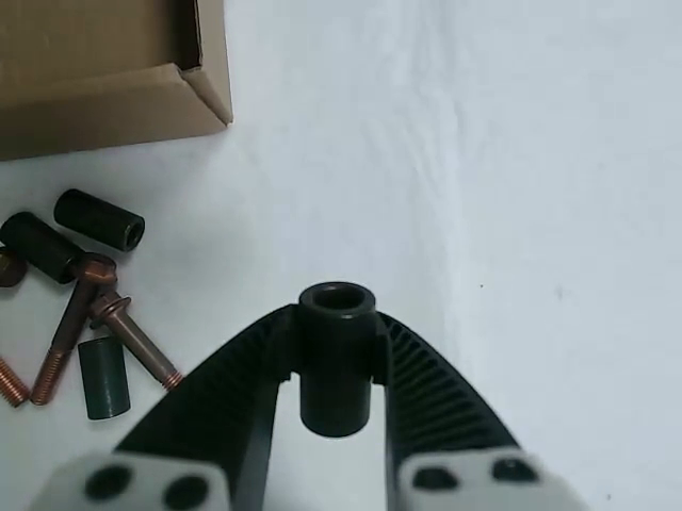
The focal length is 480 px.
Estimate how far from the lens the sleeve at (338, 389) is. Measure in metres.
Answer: Approximately 0.131 metres.
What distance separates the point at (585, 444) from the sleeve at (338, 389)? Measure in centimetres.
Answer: Approximately 15.0 centimetres.
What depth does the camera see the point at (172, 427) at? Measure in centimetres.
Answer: Approximately 8.7 centimetres.
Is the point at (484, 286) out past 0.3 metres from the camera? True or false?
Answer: False.
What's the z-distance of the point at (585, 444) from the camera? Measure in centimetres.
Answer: Approximately 21.9 centimetres.
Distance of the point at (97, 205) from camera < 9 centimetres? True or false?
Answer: False.
